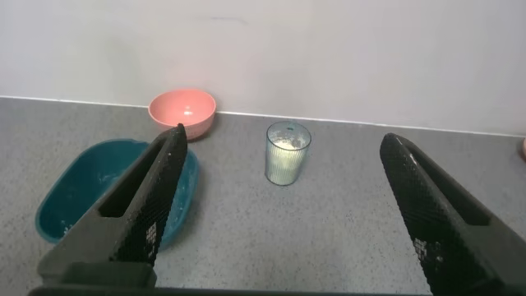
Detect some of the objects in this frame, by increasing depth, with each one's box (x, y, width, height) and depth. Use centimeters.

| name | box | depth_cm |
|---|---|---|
| teal plastic basin | [35, 139, 164, 110] | 48.0 |
| ribbed glass cup | [265, 122, 46, 63] | 51.7 |
| pink bowl | [148, 89, 68, 51] | 65.7 |

